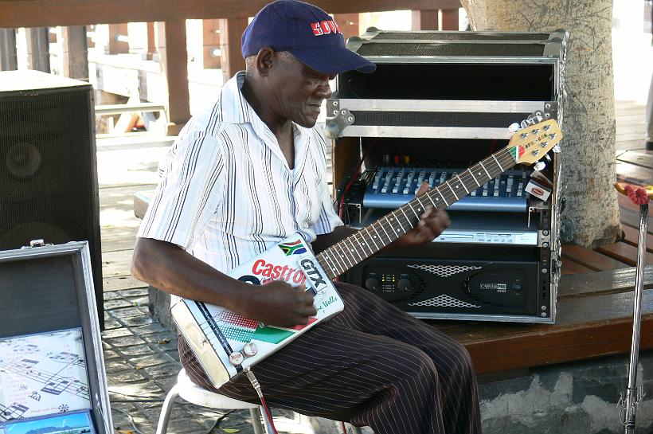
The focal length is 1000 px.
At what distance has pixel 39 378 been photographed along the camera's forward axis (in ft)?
7.37

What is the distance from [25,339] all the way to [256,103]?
2.64 feet

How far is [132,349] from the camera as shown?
3977 millimetres

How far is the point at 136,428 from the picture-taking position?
3287mm

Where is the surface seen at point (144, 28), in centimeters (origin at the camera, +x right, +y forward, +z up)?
(-166, 911, 172)

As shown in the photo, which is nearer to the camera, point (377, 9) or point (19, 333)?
point (19, 333)

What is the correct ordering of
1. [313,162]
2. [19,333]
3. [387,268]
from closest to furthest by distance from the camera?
[19,333], [313,162], [387,268]

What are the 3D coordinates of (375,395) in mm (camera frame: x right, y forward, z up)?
(116, 2365, -422)

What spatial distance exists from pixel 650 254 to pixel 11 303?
2.68 m

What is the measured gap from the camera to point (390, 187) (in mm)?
3205

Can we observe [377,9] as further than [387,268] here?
Yes

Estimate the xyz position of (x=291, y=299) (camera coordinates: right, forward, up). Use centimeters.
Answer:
(-8, 232, -19)

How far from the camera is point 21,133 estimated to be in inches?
136

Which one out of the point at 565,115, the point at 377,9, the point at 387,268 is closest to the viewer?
the point at 387,268

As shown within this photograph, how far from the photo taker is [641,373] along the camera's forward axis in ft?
11.1

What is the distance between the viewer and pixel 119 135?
7.75 m

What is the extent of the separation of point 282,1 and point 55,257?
0.84m

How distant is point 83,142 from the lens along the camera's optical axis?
3605 millimetres

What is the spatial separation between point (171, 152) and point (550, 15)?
2.28 metres

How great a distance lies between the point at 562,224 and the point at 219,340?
2.30 metres

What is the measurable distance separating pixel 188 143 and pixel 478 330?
1251 millimetres

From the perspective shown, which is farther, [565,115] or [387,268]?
[565,115]

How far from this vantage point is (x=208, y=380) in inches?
94.6
